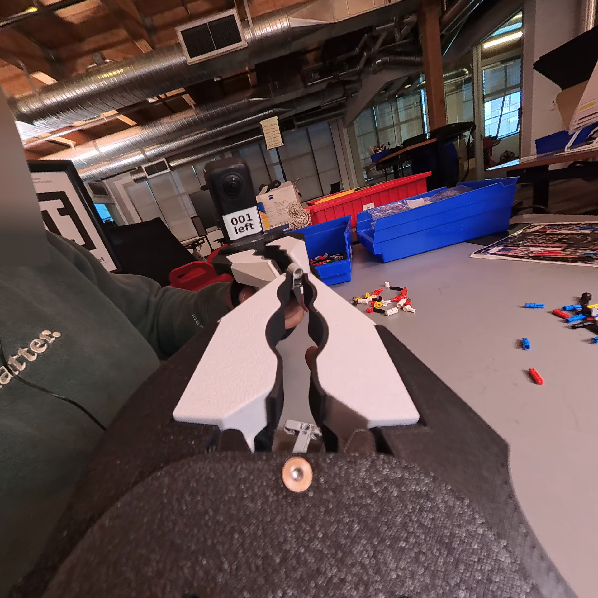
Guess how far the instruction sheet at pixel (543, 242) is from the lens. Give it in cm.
The instruction sheet at pixel (543, 242) sits about 42.8 cm away.
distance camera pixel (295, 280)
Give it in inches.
Pixel (295, 280) sits about 5.8 in away.
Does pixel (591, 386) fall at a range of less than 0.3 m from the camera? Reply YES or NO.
YES
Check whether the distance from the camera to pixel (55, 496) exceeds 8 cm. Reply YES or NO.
YES
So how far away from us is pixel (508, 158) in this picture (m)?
4.989 m.
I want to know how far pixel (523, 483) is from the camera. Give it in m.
The camera is 0.147 m from pixel (523, 483).
